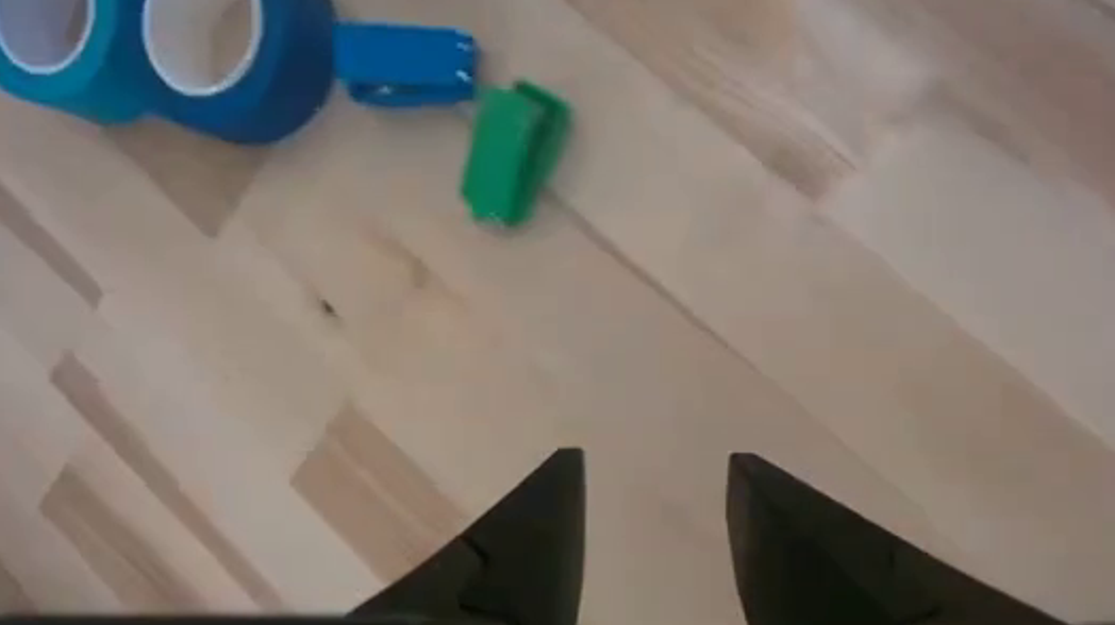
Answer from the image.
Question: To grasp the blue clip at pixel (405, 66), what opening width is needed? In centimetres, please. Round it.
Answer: 2 cm

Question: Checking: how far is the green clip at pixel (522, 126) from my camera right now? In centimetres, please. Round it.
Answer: 18 cm

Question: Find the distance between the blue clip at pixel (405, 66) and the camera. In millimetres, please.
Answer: 193 mm

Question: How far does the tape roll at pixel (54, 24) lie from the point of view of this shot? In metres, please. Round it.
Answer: 0.23 m

